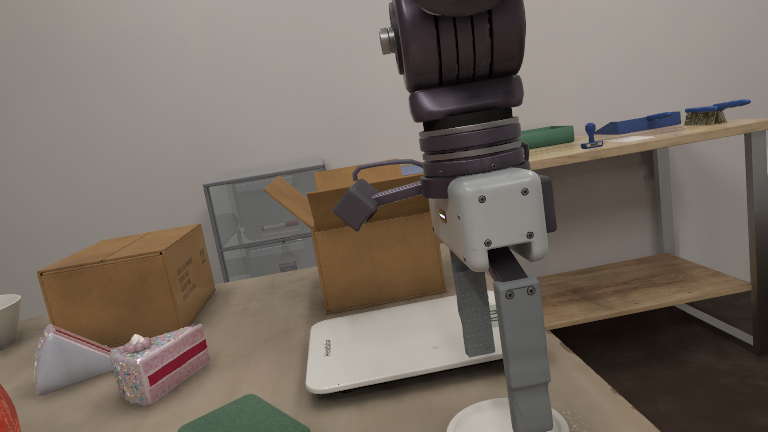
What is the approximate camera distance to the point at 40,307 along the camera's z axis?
82.64 inches

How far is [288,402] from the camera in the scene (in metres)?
0.477

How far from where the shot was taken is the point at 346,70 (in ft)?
6.810

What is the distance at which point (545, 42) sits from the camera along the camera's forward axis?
2137 mm

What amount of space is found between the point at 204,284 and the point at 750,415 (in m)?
1.566

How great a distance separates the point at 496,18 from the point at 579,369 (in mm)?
306

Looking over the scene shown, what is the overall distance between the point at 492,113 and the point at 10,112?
7.331 ft

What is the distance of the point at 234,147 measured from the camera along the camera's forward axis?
6.819 ft

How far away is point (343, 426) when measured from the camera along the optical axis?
424 mm

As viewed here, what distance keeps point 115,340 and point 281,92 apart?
1.513 m

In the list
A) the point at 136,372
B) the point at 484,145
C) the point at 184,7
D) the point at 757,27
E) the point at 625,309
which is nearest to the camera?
the point at 484,145

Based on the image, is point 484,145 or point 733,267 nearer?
point 484,145

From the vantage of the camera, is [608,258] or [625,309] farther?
[608,258]

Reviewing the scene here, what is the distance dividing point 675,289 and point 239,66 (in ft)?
5.865

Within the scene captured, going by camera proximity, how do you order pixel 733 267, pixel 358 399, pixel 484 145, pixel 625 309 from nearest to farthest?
pixel 484 145, pixel 358 399, pixel 625 309, pixel 733 267

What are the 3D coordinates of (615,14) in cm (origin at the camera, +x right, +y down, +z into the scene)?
(93.6, -81.4, 214.8)

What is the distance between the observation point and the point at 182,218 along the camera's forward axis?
210.1cm

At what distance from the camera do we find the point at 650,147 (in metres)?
1.618

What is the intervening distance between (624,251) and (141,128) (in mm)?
2053

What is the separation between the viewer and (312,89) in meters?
2.074

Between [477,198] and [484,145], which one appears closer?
[477,198]

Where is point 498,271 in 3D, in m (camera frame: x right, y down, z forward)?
(0.065, 0.032, 0.303)

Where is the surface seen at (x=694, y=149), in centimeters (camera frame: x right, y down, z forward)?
(132.8, -28.4, 227.3)
